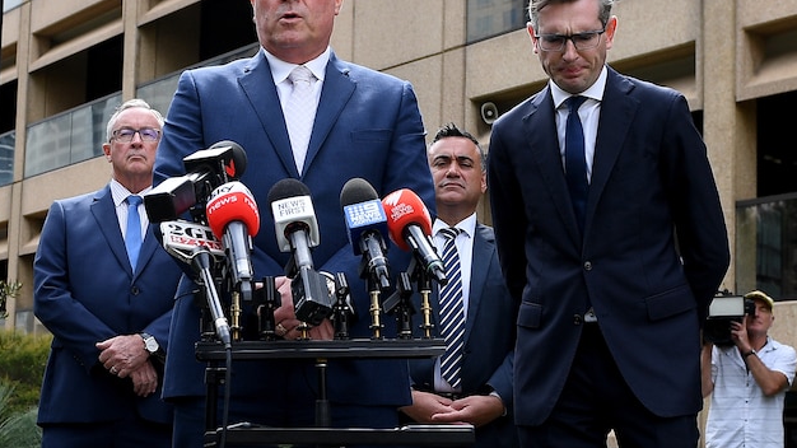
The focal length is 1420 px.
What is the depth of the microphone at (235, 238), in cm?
331.6
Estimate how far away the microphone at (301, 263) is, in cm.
336.1
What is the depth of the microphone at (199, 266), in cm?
334.8
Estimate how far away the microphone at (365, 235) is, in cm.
339.6
